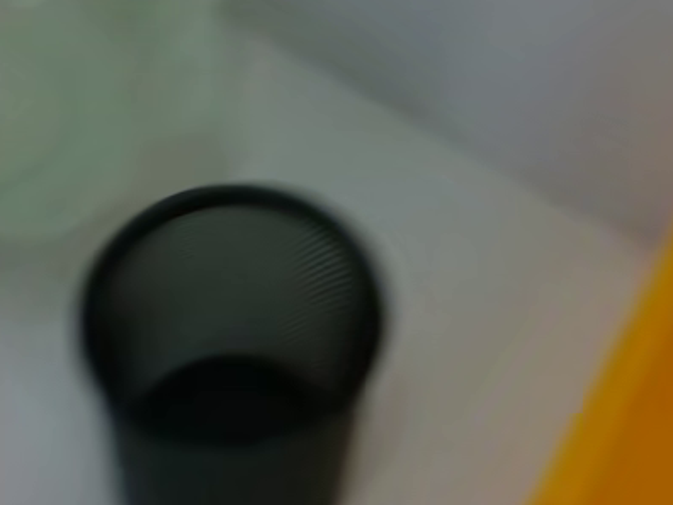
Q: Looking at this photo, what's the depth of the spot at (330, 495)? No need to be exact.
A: Approx. 13 inches.
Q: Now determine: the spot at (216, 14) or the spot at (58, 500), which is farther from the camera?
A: The spot at (216, 14).
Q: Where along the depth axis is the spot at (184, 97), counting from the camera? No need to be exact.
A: Approx. 18 inches.
